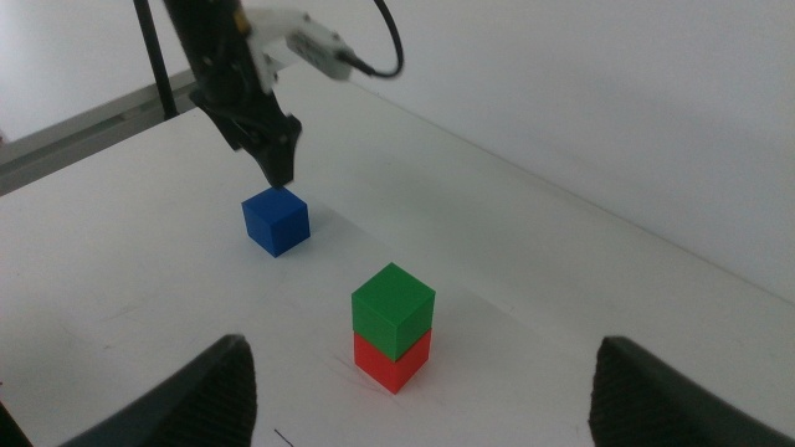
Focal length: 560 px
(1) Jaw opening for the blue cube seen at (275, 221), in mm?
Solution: Something like 73 mm.
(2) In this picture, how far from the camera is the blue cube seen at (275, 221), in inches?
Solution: 23.0 in or so.
